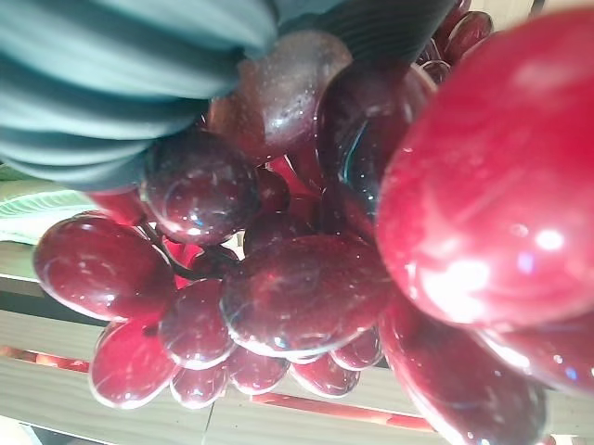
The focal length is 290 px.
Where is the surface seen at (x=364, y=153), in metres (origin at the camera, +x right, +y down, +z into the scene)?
(0.018, -0.019, 0.066)

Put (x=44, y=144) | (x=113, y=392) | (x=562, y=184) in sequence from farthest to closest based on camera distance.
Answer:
(x=113, y=392)
(x=44, y=144)
(x=562, y=184)

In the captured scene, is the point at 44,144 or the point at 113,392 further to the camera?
the point at 113,392

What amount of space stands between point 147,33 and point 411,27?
0.061 metres

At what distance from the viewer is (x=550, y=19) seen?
37mm

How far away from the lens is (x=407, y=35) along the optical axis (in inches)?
2.81

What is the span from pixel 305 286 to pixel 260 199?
0.089ft

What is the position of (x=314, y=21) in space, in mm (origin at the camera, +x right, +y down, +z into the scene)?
(7, -51, 69)

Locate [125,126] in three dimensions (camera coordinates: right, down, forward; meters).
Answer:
(-0.032, -0.023, 0.060)

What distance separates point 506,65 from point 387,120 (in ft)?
0.084

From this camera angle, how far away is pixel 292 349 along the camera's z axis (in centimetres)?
6.5

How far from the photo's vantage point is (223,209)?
0.223 ft

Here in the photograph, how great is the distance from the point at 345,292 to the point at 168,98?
0.056 meters

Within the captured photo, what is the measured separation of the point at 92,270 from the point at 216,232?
33mm

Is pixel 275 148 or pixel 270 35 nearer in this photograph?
pixel 270 35

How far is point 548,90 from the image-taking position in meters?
0.036

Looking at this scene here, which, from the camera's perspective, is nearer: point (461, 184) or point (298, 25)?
point (461, 184)

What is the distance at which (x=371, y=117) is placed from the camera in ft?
0.212

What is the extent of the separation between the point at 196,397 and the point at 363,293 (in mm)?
74

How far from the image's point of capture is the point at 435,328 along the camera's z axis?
0.070 meters

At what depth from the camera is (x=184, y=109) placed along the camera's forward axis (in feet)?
0.207

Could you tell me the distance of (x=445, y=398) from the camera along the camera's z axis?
0.067 metres

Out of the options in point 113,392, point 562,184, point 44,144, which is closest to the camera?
point 562,184
